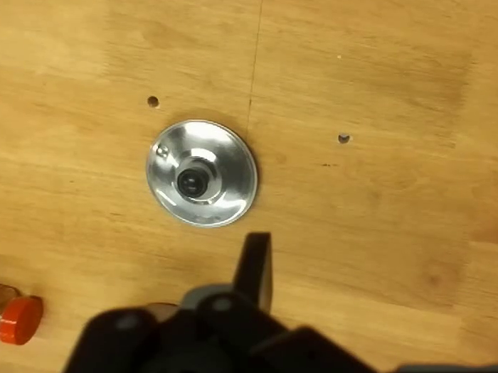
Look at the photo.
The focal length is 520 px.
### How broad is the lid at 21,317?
3.7 centimeters

